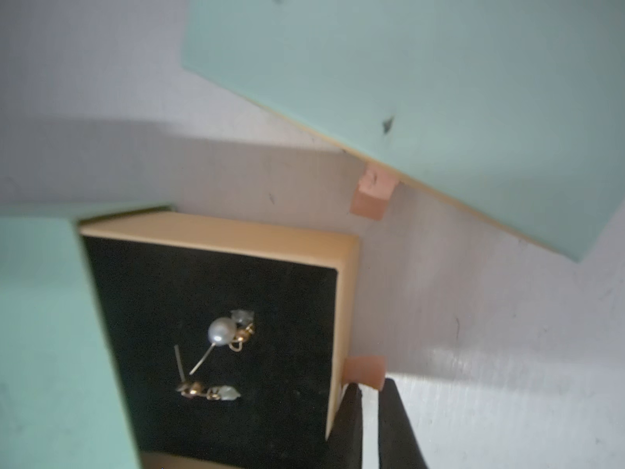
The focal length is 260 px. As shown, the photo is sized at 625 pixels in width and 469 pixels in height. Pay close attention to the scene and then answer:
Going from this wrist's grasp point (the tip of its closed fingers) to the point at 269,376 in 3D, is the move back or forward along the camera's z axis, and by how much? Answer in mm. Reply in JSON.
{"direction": "forward", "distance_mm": 19}

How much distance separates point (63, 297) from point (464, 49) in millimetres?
118

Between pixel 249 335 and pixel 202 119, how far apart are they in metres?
0.076

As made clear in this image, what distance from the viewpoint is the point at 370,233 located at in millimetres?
90

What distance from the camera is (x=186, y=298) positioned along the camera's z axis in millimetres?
107

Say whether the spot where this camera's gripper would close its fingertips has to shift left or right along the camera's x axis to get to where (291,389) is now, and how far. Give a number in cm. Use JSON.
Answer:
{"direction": "left", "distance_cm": 2.4}

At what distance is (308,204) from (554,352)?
0.100m

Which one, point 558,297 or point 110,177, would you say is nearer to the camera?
point 558,297

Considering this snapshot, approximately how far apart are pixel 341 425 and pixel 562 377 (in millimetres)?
85

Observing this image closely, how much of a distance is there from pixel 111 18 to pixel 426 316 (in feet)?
0.465

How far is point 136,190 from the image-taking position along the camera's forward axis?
0.347 feet

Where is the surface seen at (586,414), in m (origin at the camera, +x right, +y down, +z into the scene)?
(0.101, 0.062, 0.085)

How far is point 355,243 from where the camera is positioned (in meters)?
0.084

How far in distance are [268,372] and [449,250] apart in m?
0.085

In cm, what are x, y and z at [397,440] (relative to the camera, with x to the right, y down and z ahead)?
(2.1, 4.7, 6.1)

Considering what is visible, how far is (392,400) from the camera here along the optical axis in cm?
7.5

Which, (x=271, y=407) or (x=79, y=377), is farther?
(x=271, y=407)

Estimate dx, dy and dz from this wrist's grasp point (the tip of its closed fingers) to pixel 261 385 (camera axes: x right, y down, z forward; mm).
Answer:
(-37, 7, 21)

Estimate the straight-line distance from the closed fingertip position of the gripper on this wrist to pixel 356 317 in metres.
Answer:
0.024

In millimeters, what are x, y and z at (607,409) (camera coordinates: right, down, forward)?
(108, 60, 83)

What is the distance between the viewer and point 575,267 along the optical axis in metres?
0.077

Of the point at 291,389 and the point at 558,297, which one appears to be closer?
the point at 558,297

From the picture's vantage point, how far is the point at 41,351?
9.1 centimetres

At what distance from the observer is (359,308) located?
97mm

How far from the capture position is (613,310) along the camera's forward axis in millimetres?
76
